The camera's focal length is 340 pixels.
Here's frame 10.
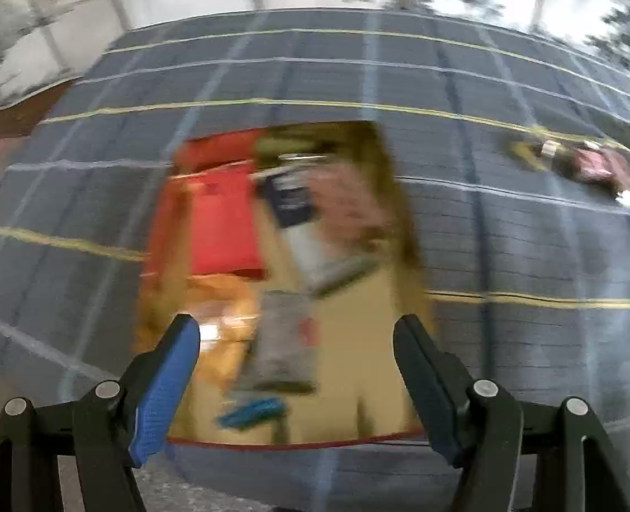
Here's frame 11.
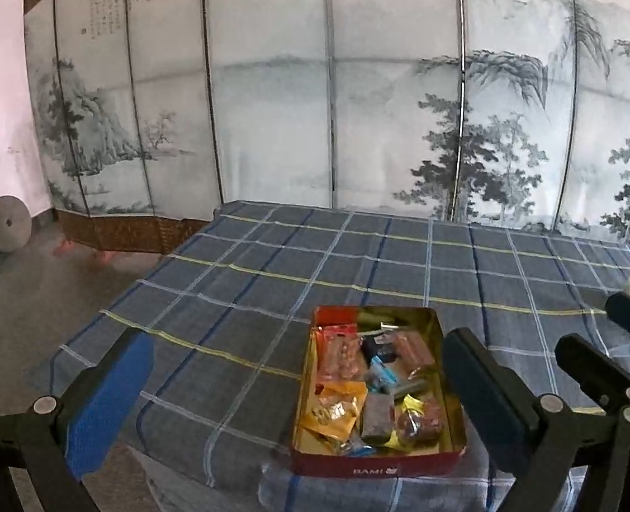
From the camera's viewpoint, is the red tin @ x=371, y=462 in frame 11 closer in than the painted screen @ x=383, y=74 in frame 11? Yes.
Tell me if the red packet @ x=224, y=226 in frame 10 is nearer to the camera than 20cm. No.
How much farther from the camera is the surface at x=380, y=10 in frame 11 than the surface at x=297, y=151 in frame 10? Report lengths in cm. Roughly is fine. 68cm.
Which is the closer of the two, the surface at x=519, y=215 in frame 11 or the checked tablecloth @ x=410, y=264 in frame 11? The checked tablecloth @ x=410, y=264 in frame 11.
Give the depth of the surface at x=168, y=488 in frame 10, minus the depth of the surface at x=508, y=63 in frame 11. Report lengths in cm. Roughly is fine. -27cm.
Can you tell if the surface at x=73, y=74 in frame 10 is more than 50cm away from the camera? Yes.
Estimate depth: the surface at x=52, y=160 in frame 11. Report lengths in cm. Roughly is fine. 167cm.
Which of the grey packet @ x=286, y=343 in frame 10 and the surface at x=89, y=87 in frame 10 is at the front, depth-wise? The grey packet @ x=286, y=343 in frame 10.
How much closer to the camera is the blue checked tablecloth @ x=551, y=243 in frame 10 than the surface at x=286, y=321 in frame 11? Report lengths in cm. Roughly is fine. 27cm.
